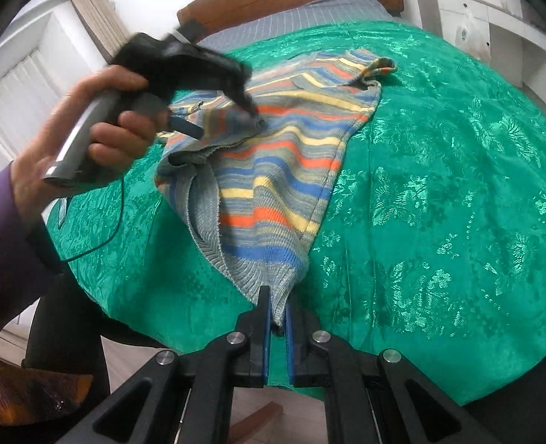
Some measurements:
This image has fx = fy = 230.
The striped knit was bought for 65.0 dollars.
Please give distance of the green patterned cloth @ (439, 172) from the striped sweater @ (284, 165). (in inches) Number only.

5.3

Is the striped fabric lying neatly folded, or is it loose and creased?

It is loose and creased, with one end gathered to a point.

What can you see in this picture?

I can see a striped knitted fabric, a green patterned cloth, a hand holding a dark device, black gripper jaws and a grey ribbed fabric at the back.

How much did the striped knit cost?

It cost 65.0 dollars.

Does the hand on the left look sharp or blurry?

Somewhat blurry.

